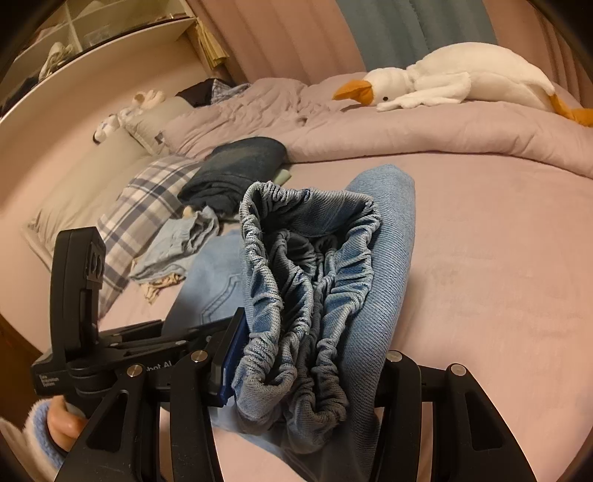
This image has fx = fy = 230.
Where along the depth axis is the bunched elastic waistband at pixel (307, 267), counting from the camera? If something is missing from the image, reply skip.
100 mm.
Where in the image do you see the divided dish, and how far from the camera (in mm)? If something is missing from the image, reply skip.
skip
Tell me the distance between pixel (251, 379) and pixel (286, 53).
1398 mm.
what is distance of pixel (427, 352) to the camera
157 mm.
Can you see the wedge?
No.
